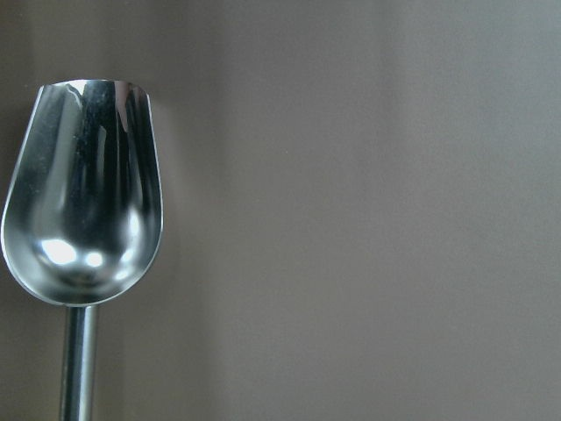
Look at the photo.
Which is the more distant of the surface at <63, 170> and the surface at <388, 286>?
surface at <388, 286>
In this picture, how far from the camera is the surface at <412, 311>, in cm? A rough figure will do.
31
Tell me how far into the scene the surface at <103, 403> sits, measured from the camera. (Unit: cm) A rough figure will do.
30
How far from the surface at <388, 286> is the surface at <103, 403>, in cm? A rough figure will do.
23
